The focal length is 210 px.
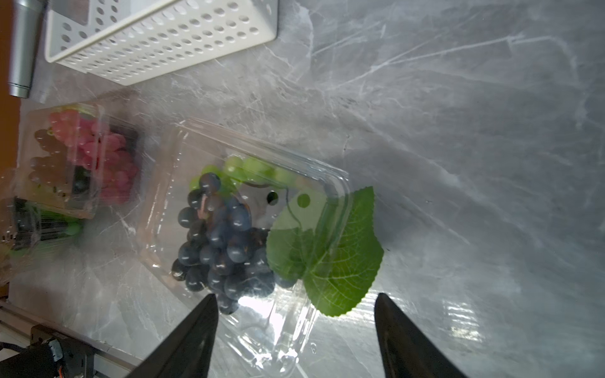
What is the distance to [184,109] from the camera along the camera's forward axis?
282 mm

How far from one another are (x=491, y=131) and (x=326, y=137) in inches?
4.83

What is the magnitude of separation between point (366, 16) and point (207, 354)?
0.25 m

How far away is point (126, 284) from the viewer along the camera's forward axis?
1.016ft

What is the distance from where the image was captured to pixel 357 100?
19.2cm

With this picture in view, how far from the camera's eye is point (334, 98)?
0.20m

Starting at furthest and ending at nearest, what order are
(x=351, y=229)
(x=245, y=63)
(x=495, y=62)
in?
(x=245, y=63), (x=495, y=62), (x=351, y=229)

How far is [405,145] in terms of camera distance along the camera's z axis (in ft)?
0.57

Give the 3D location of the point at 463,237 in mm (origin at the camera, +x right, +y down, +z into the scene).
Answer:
(123, 36, 156)

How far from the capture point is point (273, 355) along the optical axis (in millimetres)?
211

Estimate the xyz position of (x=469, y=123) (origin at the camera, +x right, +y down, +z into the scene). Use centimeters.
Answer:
(13.0, -4.2, 15.8)

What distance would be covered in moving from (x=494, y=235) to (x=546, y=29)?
0.442 ft

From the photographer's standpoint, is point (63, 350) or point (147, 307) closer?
point (147, 307)

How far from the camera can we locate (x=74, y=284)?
368 mm

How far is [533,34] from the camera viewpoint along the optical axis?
5.75 inches

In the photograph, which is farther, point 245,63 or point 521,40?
point 245,63

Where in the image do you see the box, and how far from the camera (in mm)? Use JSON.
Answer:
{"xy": [183, 147], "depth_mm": 279}

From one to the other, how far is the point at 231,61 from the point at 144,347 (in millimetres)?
367
